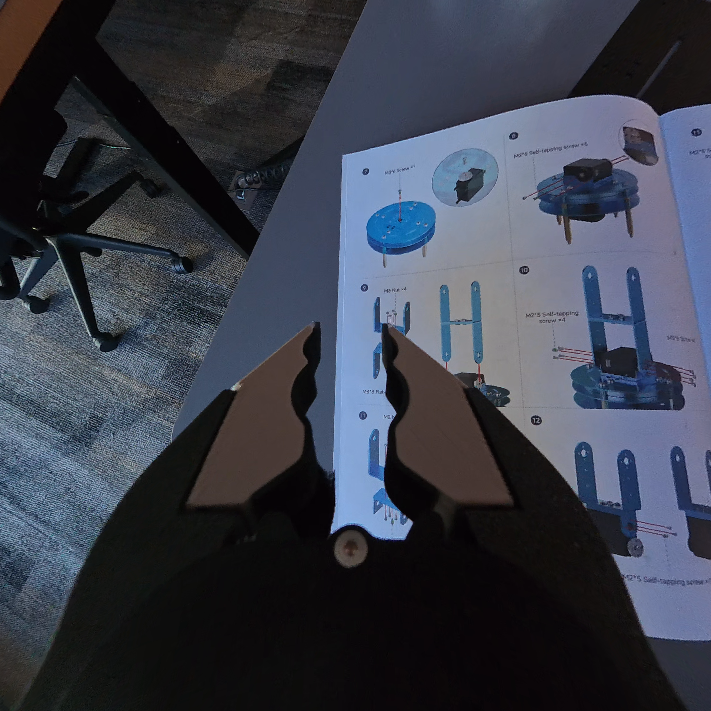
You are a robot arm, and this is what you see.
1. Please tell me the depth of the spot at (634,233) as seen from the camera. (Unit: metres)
Its depth is about 0.164 m.
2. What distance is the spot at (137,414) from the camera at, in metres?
It's roughly 1.052 m from the lens.
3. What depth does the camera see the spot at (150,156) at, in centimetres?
Close to 56.4 cm.
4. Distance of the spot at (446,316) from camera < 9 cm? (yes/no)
no
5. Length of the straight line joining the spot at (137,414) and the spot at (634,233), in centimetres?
About 131.0 cm, straight-line.
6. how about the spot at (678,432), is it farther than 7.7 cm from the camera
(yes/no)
yes
